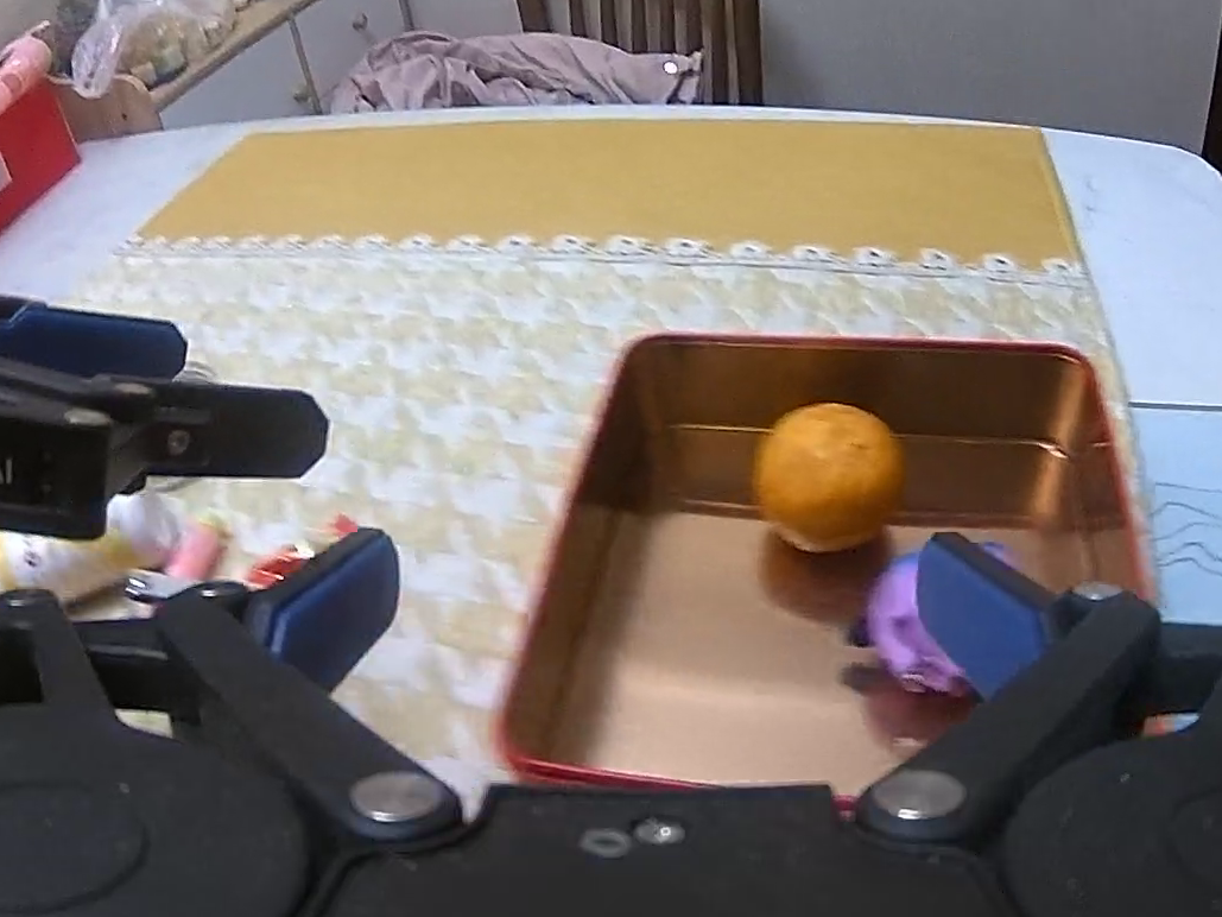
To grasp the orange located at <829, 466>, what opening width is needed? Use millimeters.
52
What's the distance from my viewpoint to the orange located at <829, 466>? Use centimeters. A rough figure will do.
29
